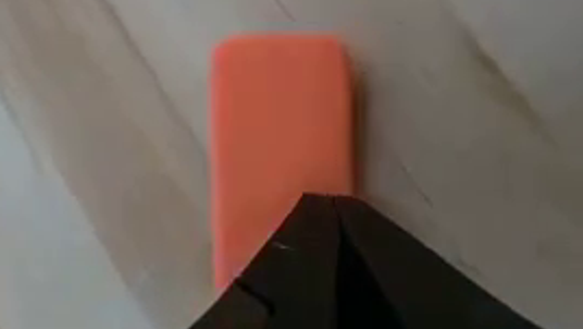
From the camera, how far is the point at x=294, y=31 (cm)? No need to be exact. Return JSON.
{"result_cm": 12}

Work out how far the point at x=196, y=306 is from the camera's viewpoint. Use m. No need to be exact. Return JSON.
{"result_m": 0.14}

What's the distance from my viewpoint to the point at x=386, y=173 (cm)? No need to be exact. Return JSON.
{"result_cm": 12}

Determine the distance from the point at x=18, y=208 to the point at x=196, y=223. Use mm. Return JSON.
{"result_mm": 51}

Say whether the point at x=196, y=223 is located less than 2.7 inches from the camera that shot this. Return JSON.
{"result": false}

